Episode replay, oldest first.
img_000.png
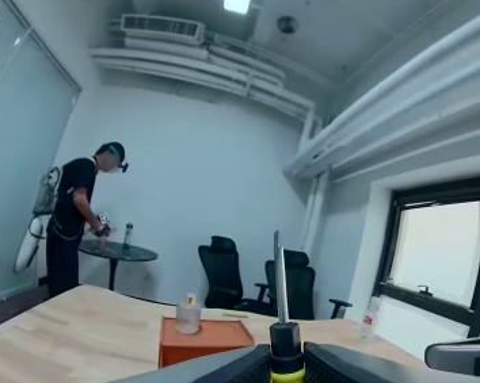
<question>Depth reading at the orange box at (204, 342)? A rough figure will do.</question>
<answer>The depth is 0.4 meters.</answer>
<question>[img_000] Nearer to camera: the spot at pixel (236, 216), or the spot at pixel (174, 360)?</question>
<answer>The spot at pixel (174, 360) sits closer.</answer>
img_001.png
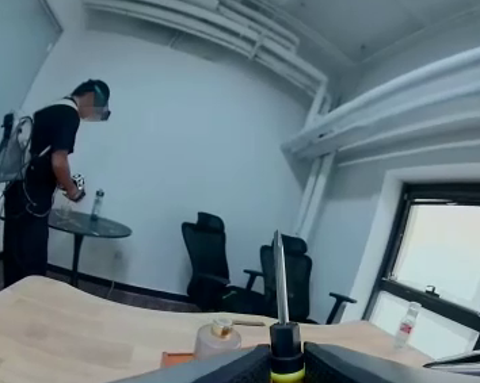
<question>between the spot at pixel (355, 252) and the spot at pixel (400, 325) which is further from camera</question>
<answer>Farther: the spot at pixel (355, 252)</answer>
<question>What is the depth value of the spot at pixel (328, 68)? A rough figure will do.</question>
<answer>I'd estimate 2.4 meters.</answer>
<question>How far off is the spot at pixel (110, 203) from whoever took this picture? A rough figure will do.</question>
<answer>Depth: 1.9 meters.</answer>
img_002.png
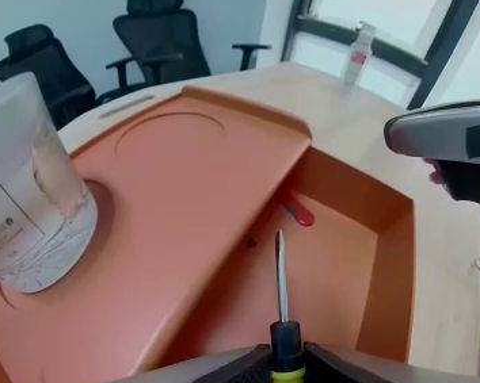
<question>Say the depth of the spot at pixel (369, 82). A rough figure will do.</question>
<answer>I'd say 1.1 meters.</answer>
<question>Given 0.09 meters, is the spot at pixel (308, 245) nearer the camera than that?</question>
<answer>Nope.</answer>
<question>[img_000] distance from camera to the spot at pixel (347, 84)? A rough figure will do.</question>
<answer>Looks like 2.3 meters.</answer>
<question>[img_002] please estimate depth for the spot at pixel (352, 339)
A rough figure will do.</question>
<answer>Roughly 0.1 meters.</answer>
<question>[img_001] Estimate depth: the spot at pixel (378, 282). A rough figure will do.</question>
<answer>Around 1.3 meters.</answer>
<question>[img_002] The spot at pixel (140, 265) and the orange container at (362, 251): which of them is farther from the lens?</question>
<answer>The orange container at (362, 251) is farther.</answer>
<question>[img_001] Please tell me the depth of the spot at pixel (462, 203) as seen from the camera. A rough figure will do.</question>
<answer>It's roughly 0.9 meters from the lens.</answer>
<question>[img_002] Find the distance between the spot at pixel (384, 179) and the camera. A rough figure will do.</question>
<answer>It's about 0.3 meters away.</answer>
